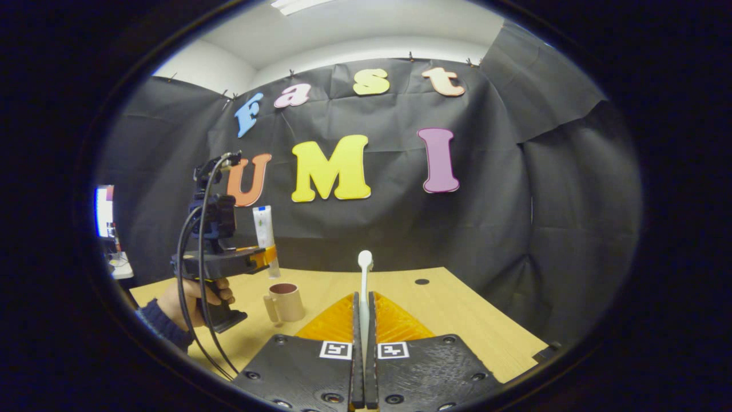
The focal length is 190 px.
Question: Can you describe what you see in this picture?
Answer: A fisheye view shows a gripper over a wooden table with a mug on it, a person's hand holding another black device on the left, and colorful letters spelling "Fast UMI" on a black cloth backdrop.

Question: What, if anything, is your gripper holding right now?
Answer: It is holding a slim, pale object with a rounded white end, possibly a toothbrush or spoon.

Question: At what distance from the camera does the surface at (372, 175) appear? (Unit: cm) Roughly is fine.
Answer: Approx. 76 cm.

